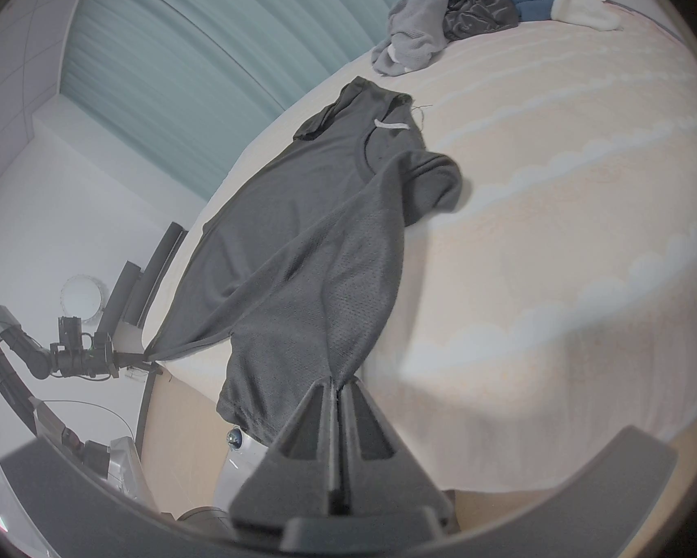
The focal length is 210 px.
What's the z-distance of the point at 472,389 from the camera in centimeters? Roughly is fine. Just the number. 8
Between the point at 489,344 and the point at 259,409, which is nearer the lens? point at 489,344
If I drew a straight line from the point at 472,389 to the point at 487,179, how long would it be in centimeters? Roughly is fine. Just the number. 12
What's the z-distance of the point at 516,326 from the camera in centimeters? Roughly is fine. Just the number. 8
